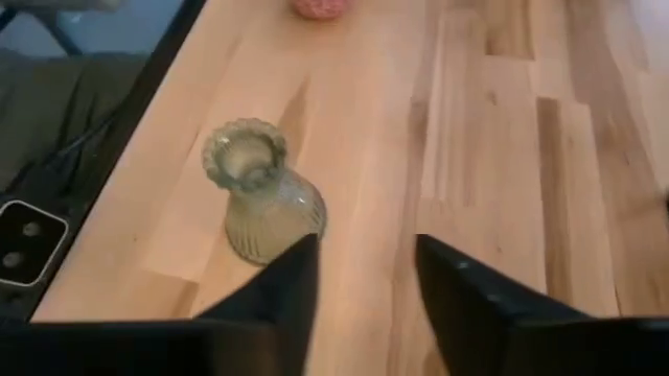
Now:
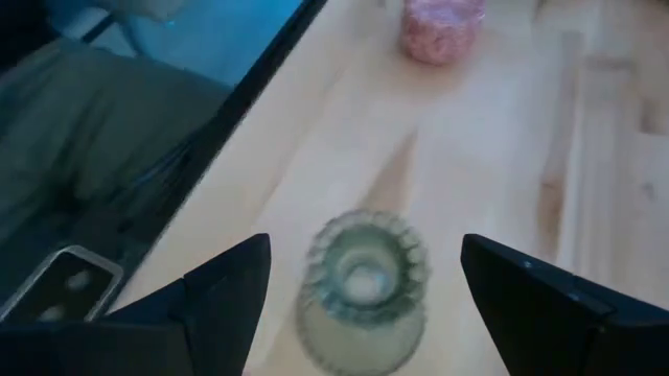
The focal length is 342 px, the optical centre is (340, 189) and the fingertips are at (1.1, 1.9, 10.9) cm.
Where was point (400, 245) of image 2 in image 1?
[272, 140]
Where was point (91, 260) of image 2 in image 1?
[42, 212]
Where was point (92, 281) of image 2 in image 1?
[44, 232]
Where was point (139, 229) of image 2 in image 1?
[79, 191]
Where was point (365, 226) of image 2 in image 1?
[243, 131]
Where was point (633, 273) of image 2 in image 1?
[482, 164]
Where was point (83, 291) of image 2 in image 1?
[39, 239]
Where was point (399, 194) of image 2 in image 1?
[301, 125]
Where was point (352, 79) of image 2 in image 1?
[252, 41]
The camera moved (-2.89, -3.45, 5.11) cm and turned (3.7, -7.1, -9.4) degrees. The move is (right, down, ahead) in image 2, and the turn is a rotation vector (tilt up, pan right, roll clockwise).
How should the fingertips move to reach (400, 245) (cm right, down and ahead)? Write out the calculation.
Same point in image 1: (272, 140)
Lens distortion: small
Corrected for the turn = (272, 140) rotated by (-3.7, 7.1, 9.4) degrees = (322, 156)
Parallax in y = 156 - 245 = -89 px
Pixels from centre = 156 - 189 = -33 px
Depth = (focal length * move down - pixels from centre * move ahead) / parallax = (342 * (-3.45) - (-33) * 5.11) / (-89) = (-1179.9 - (-168.63)) / (-89) = -1011.27 / (-89) = 11.4 cm
Right of the camera = (x - centre x) * depth / focal length = (400 - 340) * 11.4 / 342 = 2.0 cm
Down from the camera = (y - centre y) * depth / focal length = (245 - 189) * 11.4 / 342 = 1.9 cm
From the fingertips = (right, down, depth) - fingertips = (2.0, 1.9, 11.4) - (1.1, 1.9, 10.9) = (0.9, 0.0, 0.5) cm
Between the fingers? yes
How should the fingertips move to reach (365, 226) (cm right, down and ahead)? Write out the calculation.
Same point in image 1: (243, 131)
Lens distortion: small
Corrected for the turn = (243, 131) rotated by (-3.7, 7.1, 9.4) degrees = (297, 144)
Parallax in y = 144 - 226 = -82 px
Pixels from centre = 144 - 189 = -45 px
Depth = (focal length * move down - pixels from centre * move ahead) / parallax = (342 * (-3.45) - (-45) * 5.11) / (-82) = (-1179.9 - (-229.95)) / (-82) = -949.95 / (-82) = 11.6 cm
Right of the camera = (x - centre x) * depth / focal length = (365 - 340) * 11.6 / 342 = 0.8 cm
Down from the camera = (y - centre y) * depth / focal length = (226 - 189) * 11.6 / 342 = 1.3 cm
From the fingertips = (right, down, depth) - fingertips = (0.8, 1.3, 11.6) - (1.1, 1.9, 10.9) = (-0.3, -0.6, 0.7) cm
Between the fingers? maybe
